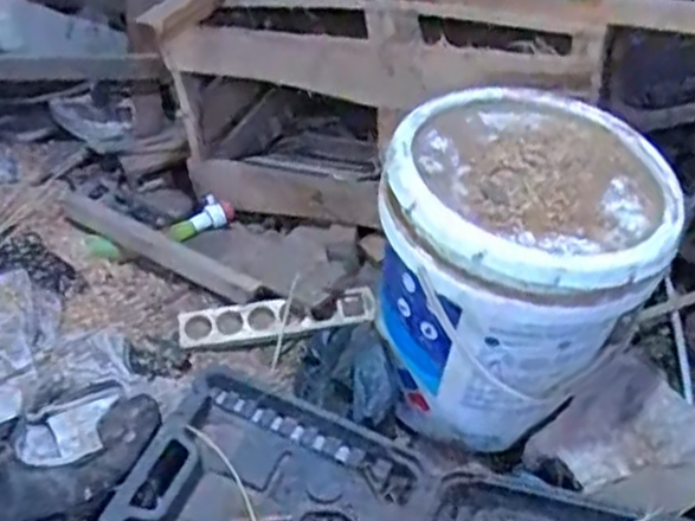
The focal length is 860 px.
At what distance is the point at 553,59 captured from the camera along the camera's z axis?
1.016m

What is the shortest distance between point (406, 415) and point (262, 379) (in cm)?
20.8

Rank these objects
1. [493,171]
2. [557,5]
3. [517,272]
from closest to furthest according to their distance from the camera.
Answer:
1. [517,272]
2. [493,171]
3. [557,5]

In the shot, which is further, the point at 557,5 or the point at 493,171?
the point at 557,5

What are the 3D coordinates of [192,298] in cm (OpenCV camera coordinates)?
(-22.9, 5.7, 125.7)

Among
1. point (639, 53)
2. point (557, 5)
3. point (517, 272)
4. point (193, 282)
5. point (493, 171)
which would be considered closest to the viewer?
point (517, 272)

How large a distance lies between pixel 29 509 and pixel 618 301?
0.615 meters

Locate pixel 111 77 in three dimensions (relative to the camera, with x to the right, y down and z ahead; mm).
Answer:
(-421, -327, 1517)

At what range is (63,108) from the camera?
1.518 meters

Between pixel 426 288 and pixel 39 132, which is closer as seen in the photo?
pixel 426 288

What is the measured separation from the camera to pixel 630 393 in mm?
1045

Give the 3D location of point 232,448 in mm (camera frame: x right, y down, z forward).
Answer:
(-130, 212, 965)

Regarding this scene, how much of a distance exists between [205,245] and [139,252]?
104 mm

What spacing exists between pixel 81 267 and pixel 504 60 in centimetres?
66.4

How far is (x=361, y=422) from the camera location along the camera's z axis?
1.007 metres

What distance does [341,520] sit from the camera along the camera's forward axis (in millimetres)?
906

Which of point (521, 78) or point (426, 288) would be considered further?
point (521, 78)

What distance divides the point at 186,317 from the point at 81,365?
17.4 centimetres

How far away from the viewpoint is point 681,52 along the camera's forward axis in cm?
142.9

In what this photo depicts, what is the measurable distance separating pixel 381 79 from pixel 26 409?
60.4 cm

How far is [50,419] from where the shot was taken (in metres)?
0.920

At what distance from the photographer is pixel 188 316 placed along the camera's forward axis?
120.6 cm

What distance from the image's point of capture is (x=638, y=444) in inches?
39.51
